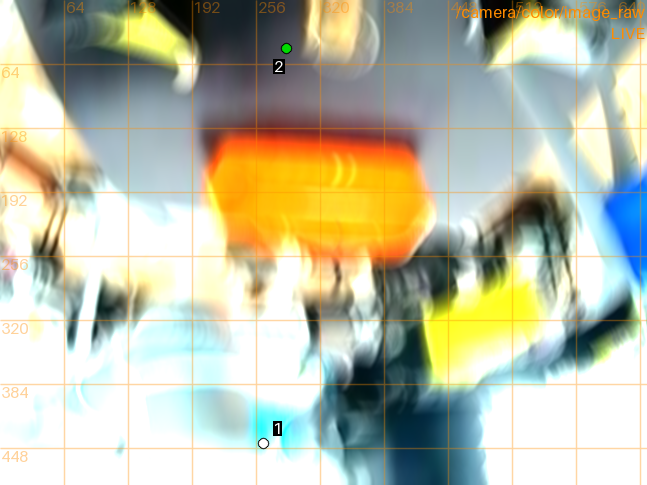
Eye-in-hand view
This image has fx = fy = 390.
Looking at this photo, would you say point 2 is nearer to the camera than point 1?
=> no
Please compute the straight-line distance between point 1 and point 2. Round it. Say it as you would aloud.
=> fourteen inches
